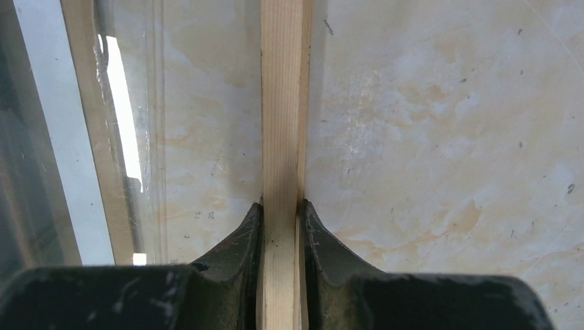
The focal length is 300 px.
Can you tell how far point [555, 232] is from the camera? 6.7in.
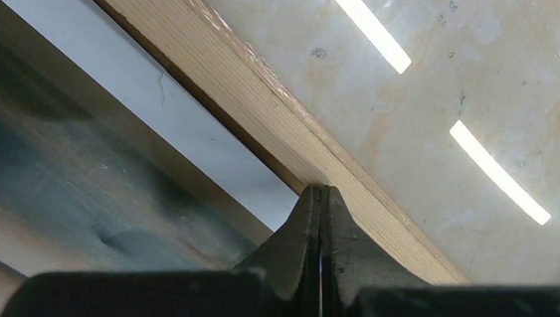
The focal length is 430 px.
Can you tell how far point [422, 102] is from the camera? 6.7in.
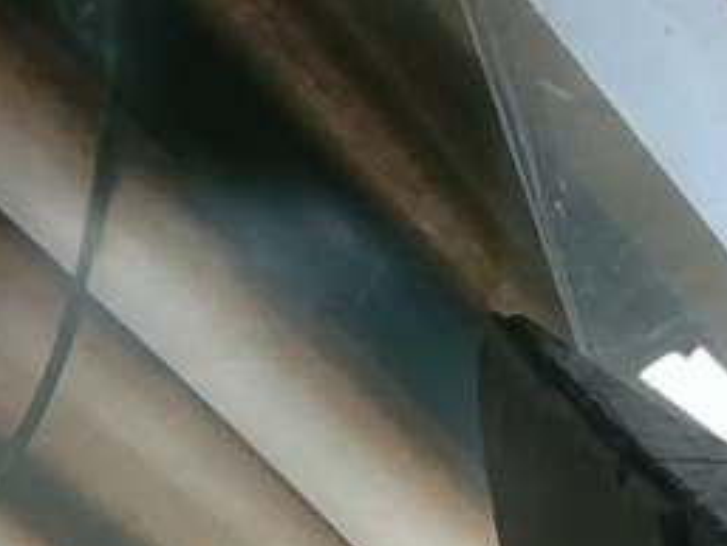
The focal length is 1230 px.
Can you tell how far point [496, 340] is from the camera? 5.6in.
